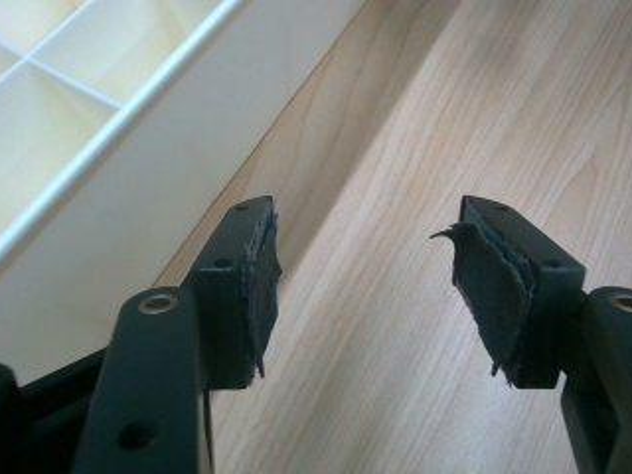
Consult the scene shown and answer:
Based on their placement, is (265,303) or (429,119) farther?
(429,119)

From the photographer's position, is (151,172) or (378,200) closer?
(151,172)

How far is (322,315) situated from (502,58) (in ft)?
0.512

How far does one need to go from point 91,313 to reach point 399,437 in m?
0.105

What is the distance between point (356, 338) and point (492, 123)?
0.117 meters

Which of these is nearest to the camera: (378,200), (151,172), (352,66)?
(151,172)

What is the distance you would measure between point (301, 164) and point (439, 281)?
75mm

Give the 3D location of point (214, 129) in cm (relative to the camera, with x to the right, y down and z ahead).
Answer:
(-3.3, -3.5, 14.1)

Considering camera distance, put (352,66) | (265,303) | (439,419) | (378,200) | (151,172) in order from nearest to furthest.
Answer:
(265,303) < (151,172) < (439,419) < (378,200) < (352,66)

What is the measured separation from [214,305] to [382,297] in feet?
0.299

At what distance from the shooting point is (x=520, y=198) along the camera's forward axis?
17.6cm

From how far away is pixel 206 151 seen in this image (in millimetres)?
145

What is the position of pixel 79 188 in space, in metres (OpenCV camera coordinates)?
(-0.054, -0.011, 0.100)

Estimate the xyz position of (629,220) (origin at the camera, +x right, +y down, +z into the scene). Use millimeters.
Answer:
(131, -7, 172)

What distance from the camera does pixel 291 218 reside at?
0.174 meters

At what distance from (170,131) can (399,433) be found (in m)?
0.119

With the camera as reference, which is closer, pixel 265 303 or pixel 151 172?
pixel 265 303

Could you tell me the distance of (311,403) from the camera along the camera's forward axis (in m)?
0.146

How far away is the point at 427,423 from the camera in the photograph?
0.469ft

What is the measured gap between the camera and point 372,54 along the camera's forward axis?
0.687 ft

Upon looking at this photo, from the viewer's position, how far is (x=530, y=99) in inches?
7.78

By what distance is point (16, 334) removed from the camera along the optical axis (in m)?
0.105

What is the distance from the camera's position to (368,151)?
186 millimetres
